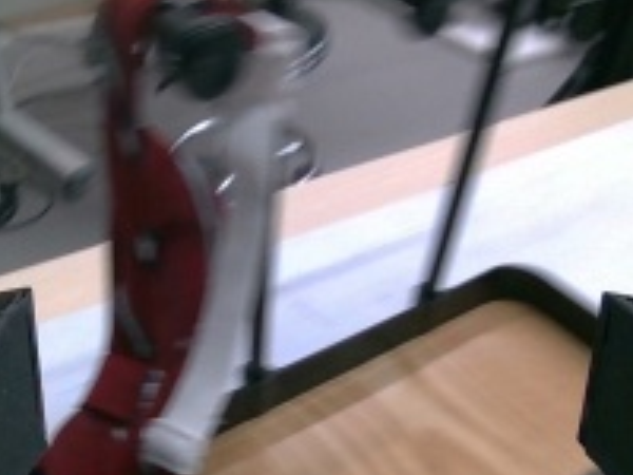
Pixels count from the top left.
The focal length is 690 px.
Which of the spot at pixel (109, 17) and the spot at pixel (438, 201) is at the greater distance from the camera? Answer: the spot at pixel (438, 201)
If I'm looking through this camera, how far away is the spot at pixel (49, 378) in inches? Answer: 11.4 in
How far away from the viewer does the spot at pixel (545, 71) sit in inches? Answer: 85.2 in
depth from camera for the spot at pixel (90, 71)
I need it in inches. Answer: 81.0 in
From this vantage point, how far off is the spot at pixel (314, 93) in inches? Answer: 79.8 in
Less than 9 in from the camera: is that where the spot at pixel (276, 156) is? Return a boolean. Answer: true
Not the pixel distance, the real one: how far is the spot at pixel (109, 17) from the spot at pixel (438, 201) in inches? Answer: 12.5 in
